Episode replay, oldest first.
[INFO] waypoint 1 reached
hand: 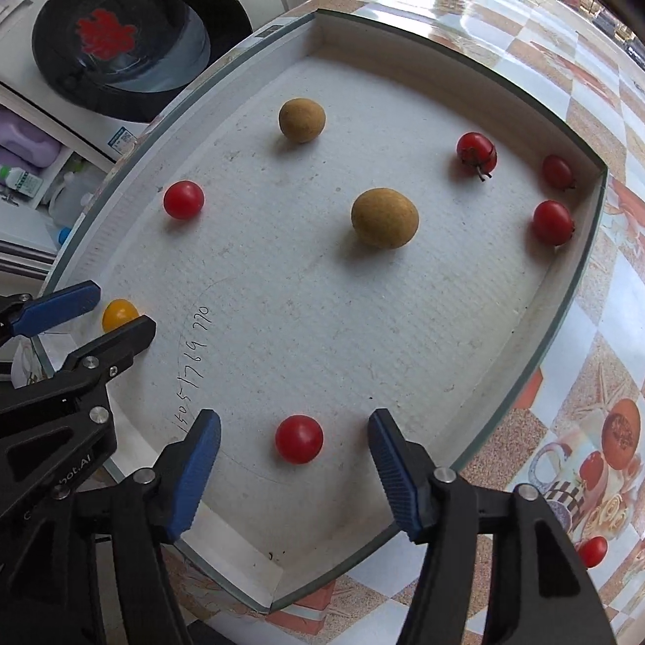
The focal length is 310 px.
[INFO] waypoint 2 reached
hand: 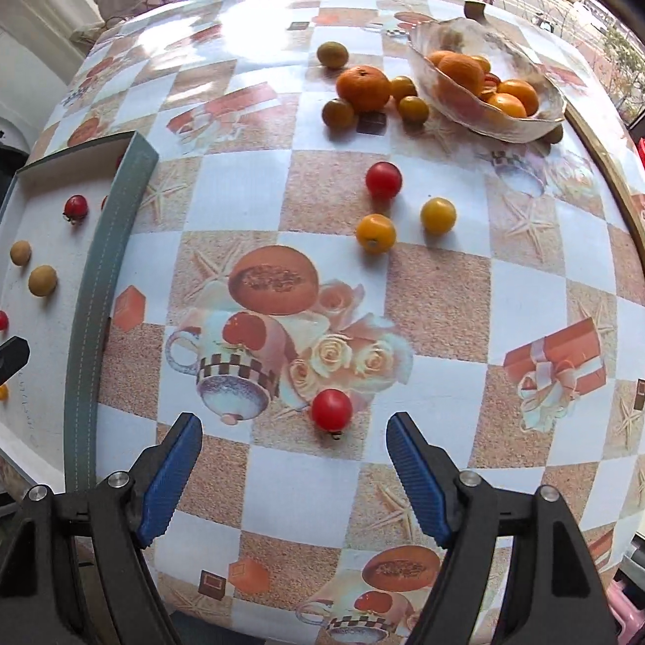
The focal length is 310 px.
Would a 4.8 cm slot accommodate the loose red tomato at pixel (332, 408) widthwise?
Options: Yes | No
Yes
